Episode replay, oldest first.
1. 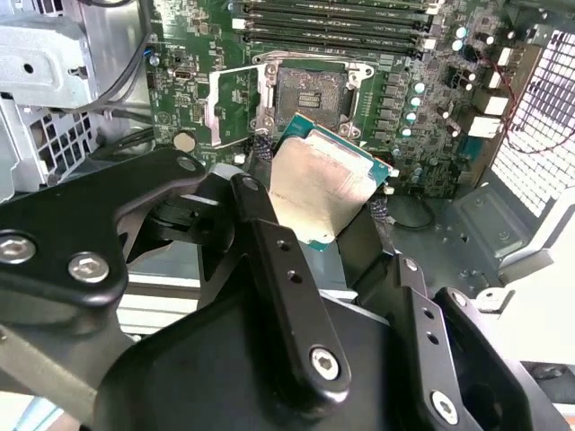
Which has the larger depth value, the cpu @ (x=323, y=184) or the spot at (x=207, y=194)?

The cpu @ (x=323, y=184)

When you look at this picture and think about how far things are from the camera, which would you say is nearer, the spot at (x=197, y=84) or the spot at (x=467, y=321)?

The spot at (x=467, y=321)

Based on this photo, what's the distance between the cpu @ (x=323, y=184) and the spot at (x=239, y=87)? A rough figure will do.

Around 203 millimeters

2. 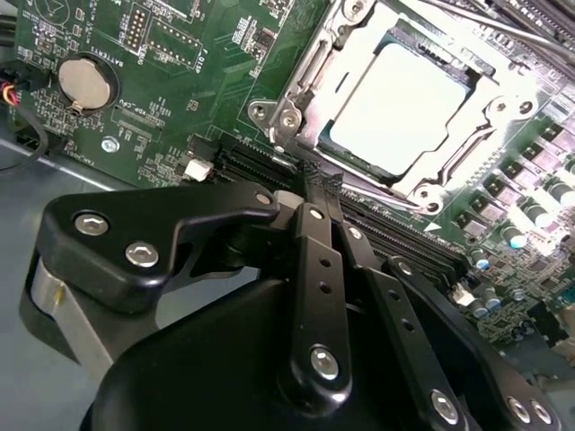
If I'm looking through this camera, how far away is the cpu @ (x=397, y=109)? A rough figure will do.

Around 139 millimeters

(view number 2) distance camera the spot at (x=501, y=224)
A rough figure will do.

Around 177 millimeters

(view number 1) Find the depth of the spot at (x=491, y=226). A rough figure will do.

Around 275 millimeters

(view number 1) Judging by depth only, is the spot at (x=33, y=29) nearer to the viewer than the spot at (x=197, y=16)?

Yes

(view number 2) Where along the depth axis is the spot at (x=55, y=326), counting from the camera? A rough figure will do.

Around 77 millimeters

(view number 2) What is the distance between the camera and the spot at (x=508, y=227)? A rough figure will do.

Around 177 millimeters

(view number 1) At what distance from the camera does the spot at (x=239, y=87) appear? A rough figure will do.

Around 311 millimeters

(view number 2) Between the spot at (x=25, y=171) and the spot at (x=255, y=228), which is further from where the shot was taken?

The spot at (x=25, y=171)

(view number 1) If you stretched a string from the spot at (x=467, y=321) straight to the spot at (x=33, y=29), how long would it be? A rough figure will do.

Around 276 millimeters

